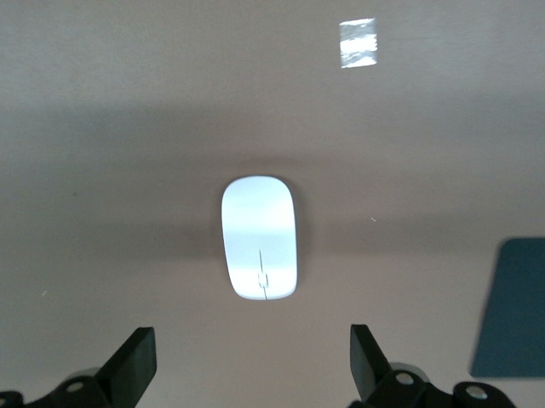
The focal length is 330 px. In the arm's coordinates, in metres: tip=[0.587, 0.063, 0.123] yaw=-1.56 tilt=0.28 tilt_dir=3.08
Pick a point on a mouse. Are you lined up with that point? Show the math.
Mouse: at (258, 210)
Going straight down, the gripper lands at: (265, 232)
Offset right in the image ≈ -0.005 m
Offset up in the image ≈ 0.019 m
Image right, in the arm's axes = (cos(yaw), sin(yaw)) = (cos(-1.56), sin(-1.56)) = (0.011, -1.000)
Image up, in the arm's axes = (-sin(yaw), cos(yaw)) = (1.000, 0.011)
Move = offset right * image right + offset up * image up = -0.005 * (0.011, -1.000) + 0.019 * (1.000, 0.011) = (0.019, 0.005) m
New position = tip + move = (0.587, 0.063) + (0.019, 0.005) = (0.606, 0.068) m
Distance to move = sqrt(0.019^2 + 0.005^2) = 0.01965 m
Lined up (within 0.02 m)? 0.01965 < 0.02, so yes
